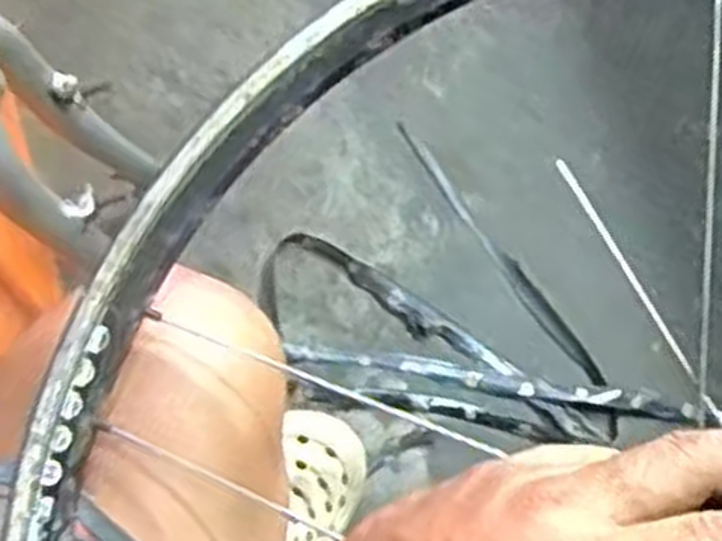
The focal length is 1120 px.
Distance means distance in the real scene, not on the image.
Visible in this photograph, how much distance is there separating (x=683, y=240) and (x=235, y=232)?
0.433m

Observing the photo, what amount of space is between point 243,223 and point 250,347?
0.560 metres

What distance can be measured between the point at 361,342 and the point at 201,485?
55.9 cm

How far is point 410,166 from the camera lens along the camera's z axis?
1063 mm

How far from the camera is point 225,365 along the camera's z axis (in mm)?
462

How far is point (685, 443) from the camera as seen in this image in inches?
13.71

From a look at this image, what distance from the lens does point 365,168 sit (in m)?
1.057

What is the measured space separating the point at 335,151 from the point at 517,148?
172 mm

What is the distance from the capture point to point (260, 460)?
47.5 cm

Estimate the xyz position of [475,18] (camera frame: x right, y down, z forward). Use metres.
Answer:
(0.112, -0.244, 1.101)

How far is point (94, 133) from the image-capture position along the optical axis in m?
0.821

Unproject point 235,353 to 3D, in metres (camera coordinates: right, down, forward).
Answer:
(-0.052, 0.035, 0.465)

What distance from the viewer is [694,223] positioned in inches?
42.81

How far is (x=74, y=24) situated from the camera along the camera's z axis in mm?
1154

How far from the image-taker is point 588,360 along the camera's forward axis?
99.0 centimetres

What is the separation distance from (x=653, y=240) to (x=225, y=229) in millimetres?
413

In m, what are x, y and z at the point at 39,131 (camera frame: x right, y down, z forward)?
(-0.300, -0.129, 1.057)
